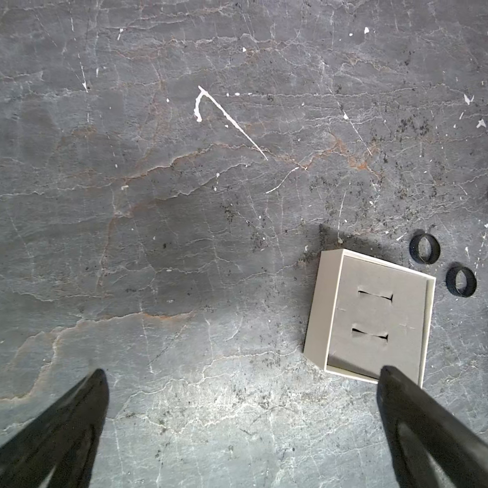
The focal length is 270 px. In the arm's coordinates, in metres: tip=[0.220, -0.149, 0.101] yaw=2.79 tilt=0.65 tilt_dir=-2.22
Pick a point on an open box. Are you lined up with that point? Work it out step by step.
Open box: pixel (370, 314)
Where the gripper would land if lowered straight down: (214, 333)
Error right in the image ≈ 0.102 m
Error up in the image ≈ 0.012 m
Image right, in the arm's axes = (cos(yaw), sin(yaw)) = (cos(2.79), sin(2.79)) = (-0.939, 0.344)
Image up, in the arm's axes = (-sin(yaw), cos(yaw)) = (-0.344, -0.939)
Move = error right * image right + error up * image up = 0.102 * (-0.939, 0.344) + 0.012 * (-0.344, -0.939) = (-0.100, 0.024) m
New position = tip + move = (0.220, -0.149) + (-0.100, 0.024) = (0.120, -0.125) m
Distance to move = sqrt((-0.100)^2 + 0.024^2) = 0.103 m
Lined up (within 0.02 m)? 0.103 >= 0.02, so no
